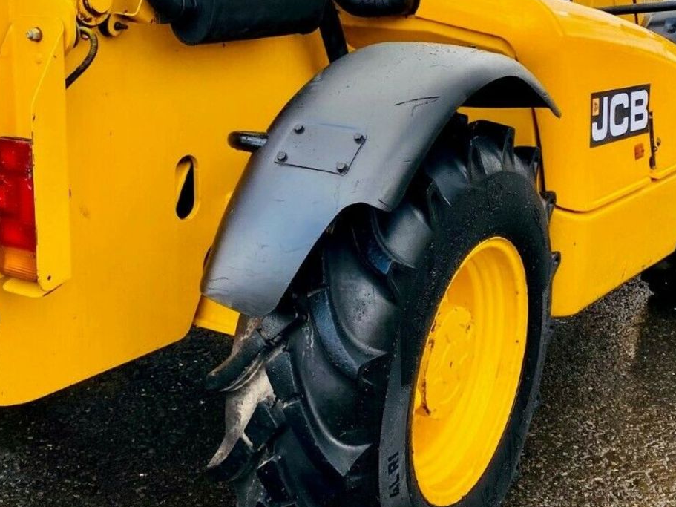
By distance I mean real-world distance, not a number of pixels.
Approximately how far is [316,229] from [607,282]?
1443 mm

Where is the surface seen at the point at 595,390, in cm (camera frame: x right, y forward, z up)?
(91, 372, -48)

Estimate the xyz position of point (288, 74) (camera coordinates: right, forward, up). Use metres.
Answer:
(-0.13, 2.62, 0.46)

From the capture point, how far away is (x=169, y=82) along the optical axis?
89.3 inches

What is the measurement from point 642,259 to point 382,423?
1590mm

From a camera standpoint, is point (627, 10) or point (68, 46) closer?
point (68, 46)

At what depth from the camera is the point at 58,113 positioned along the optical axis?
1973 millimetres

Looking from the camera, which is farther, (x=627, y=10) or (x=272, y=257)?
(x=627, y=10)

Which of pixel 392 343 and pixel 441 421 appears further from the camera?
pixel 441 421

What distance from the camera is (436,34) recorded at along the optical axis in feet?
9.13

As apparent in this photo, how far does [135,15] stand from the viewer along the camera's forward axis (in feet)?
7.06

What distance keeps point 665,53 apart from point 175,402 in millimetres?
2042

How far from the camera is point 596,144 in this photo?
3.03m

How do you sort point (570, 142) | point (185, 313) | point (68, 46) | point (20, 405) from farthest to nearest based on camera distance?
point (20, 405) > point (570, 142) > point (185, 313) > point (68, 46)

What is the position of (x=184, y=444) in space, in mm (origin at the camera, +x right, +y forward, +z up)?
(-474, 3258, -582)

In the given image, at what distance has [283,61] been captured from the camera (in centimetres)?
259

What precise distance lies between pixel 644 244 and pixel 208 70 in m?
1.74

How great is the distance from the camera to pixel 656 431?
11.2ft

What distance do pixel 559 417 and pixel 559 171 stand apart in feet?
3.06

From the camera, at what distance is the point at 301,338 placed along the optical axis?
7.12 ft

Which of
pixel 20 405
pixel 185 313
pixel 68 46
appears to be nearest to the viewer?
pixel 68 46

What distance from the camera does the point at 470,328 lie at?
2645 mm

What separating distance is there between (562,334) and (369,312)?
2.26 metres
